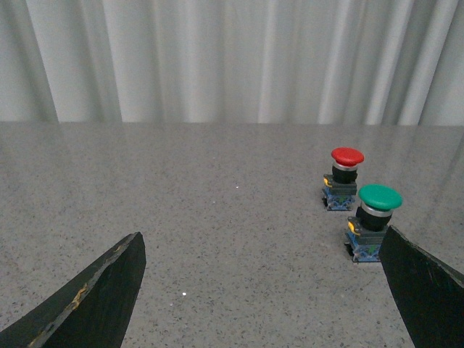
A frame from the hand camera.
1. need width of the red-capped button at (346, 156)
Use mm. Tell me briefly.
For the red-capped button at (346, 156), the width is 36 millimetres.
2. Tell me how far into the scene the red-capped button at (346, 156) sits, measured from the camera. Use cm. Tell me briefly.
The depth of the red-capped button at (346, 156) is 34.4 centimetres.
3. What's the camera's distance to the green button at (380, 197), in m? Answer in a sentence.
In camera coordinates, the green button at (380, 197) has a depth of 0.269 metres.
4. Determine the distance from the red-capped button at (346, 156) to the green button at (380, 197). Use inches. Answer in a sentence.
The segment joining the red-capped button at (346, 156) and the green button at (380, 197) has a length of 3.4 inches.
